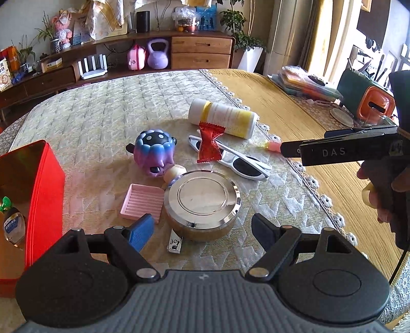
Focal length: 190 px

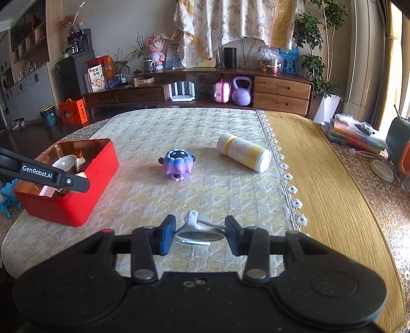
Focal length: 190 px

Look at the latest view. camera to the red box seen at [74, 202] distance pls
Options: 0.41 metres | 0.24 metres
0.24 metres

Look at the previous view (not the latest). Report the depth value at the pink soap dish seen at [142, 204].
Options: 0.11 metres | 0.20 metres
0.20 metres

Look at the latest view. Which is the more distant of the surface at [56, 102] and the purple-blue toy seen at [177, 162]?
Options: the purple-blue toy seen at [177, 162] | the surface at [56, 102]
the surface at [56, 102]

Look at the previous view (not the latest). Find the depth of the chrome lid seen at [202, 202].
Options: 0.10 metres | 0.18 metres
0.18 metres

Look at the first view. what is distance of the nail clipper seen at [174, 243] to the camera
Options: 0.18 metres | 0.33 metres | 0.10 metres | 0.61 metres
0.18 metres

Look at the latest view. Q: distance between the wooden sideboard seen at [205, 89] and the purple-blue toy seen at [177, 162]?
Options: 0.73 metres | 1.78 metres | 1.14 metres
1.78 metres

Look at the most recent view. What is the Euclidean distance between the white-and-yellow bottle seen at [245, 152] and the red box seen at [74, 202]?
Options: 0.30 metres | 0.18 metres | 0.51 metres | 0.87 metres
0.30 metres

